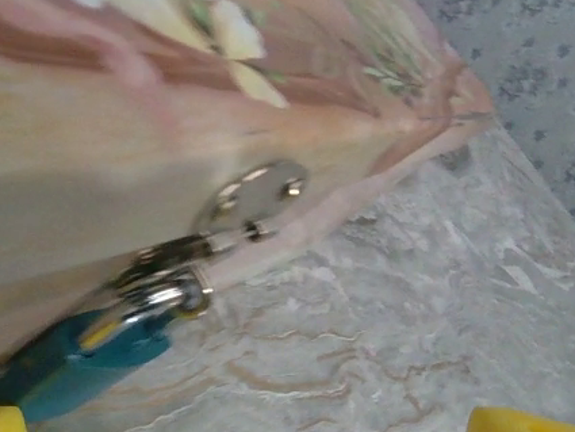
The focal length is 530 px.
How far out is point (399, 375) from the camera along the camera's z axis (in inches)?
8.16

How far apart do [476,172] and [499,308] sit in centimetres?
14.4

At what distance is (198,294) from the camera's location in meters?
0.086

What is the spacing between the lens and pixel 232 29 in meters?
0.078

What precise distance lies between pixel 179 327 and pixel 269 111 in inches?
3.68

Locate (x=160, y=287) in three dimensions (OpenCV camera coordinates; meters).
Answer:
(-0.020, 0.011, 0.083)

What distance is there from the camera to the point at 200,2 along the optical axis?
77 millimetres

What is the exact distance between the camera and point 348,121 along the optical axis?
87 millimetres

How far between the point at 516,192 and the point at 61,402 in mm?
434

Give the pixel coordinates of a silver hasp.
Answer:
[250,201]

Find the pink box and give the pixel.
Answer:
(68, 115)

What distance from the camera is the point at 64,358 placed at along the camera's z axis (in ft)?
0.271

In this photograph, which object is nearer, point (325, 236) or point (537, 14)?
point (325, 236)

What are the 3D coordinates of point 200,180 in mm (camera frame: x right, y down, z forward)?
(-10, -4, 60)

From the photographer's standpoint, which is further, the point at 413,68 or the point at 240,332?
the point at 240,332

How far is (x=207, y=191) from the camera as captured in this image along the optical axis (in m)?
0.063

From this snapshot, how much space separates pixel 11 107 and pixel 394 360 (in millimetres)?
190

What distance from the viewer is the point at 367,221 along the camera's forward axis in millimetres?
260

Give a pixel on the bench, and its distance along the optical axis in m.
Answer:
(365, 360), 0.198 m

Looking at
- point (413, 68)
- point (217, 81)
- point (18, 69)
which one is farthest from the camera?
point (413, 68)

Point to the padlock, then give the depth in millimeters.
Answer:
(79, 369), 85 millimeters
